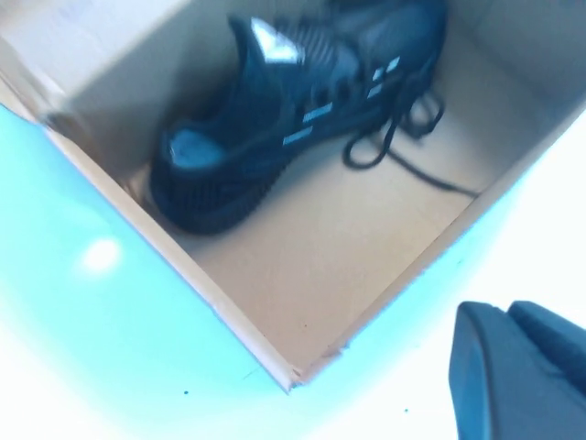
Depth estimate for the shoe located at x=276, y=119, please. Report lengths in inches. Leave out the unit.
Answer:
14.6
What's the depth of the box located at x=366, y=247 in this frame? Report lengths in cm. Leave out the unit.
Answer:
43.3
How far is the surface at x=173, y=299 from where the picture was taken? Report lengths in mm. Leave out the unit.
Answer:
428
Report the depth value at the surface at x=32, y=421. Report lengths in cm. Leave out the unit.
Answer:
40.9
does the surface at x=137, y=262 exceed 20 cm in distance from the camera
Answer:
Yes
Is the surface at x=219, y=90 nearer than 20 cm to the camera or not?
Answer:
No
